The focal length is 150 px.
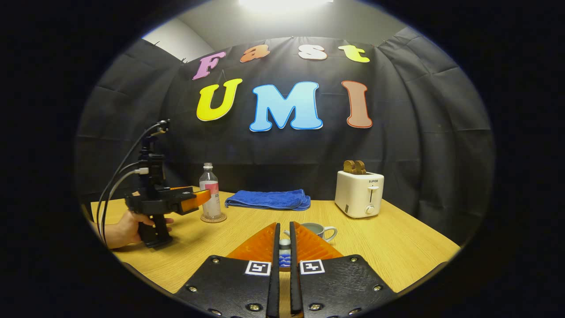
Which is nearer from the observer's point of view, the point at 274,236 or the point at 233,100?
the point at 274,236

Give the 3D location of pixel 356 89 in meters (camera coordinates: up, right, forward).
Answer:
(0.456, 0.405, 0.593)

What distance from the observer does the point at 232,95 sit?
26.16 inches

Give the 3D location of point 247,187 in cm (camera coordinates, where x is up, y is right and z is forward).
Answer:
(-14.5, -18.4, 70.0)

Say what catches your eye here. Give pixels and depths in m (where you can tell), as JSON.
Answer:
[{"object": "boxy white toaster", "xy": [359, 193], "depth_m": 0.384}, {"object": "bottle", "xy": [210, 197]}, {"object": "teapot lid", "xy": [285, 242], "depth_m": 0.104}]

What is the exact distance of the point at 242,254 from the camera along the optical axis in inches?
3.11

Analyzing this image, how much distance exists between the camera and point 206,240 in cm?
25.5

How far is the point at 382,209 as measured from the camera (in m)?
0.441

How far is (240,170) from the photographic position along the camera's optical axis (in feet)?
2.259

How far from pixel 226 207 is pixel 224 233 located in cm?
20.5

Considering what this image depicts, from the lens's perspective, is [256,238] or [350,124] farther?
[350,124]

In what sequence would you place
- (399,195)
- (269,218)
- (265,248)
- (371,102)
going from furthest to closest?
(371,102) → (399,195) → (269,218) → (265,248)

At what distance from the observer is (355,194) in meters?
0.395

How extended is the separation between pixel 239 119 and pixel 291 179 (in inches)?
17.07

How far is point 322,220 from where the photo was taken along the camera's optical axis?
16.33 inches

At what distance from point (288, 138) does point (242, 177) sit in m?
0.323

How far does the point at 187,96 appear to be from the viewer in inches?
28.35

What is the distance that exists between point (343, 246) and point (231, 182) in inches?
24.74
